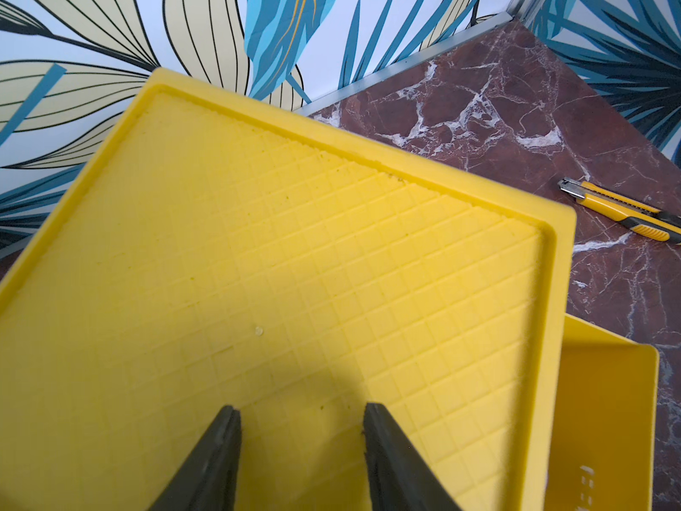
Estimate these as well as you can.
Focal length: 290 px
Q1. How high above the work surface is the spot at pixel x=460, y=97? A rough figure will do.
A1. It's 0.00 meters up.

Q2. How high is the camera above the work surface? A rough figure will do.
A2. The camera is at 0.33 meters.

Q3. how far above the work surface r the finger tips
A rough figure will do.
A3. The tips are 0.23 meters up.

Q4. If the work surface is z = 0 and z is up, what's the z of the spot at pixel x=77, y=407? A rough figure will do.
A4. It's 0.22 meters up.

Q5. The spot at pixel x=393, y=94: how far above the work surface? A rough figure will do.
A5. It's 0.00 meters up.

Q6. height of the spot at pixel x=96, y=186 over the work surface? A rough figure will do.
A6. Its height is 0.22 meters.

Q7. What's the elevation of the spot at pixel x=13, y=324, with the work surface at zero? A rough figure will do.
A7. It's 0.22 meters up.

